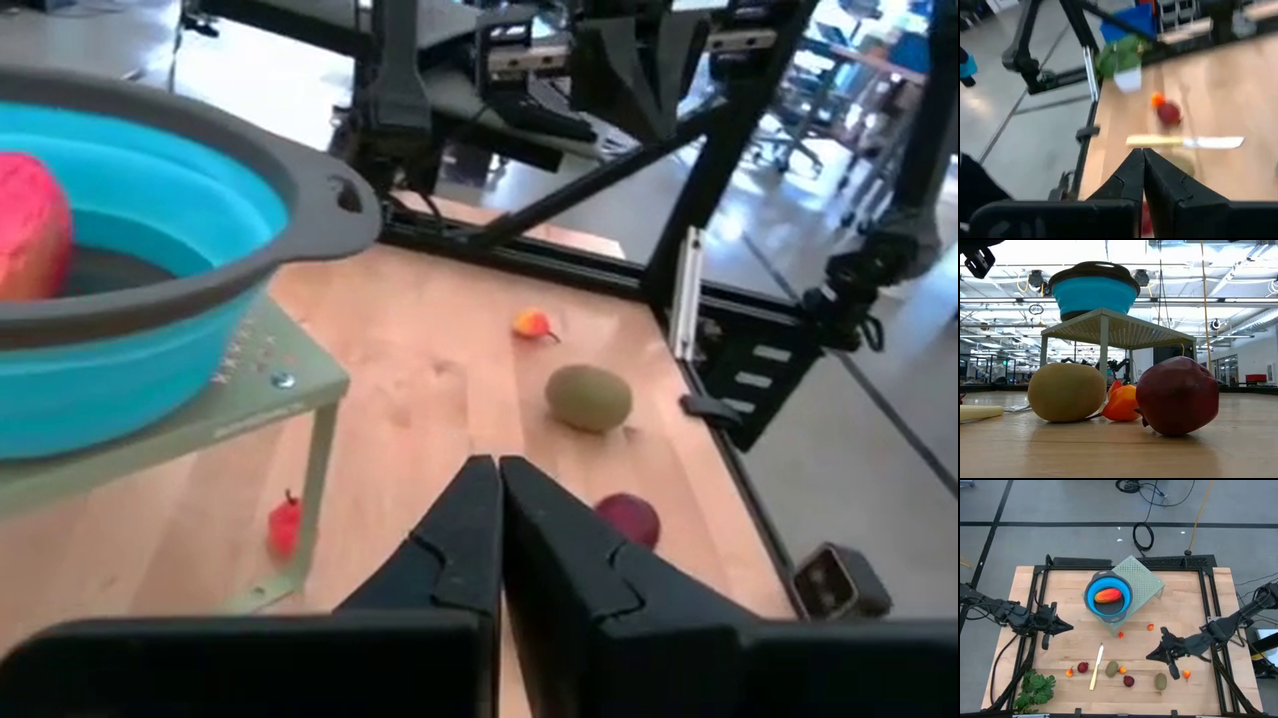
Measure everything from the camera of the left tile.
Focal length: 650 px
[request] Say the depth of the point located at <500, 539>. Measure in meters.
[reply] 0.078 meters
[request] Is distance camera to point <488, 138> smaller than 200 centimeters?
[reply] yes
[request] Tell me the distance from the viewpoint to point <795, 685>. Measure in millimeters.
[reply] 37 millimeters
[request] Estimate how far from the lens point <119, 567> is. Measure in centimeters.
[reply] 33.6 centimeters
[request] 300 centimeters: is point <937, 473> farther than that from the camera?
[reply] no
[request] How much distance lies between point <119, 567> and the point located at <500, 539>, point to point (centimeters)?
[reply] 33.9 centimeters
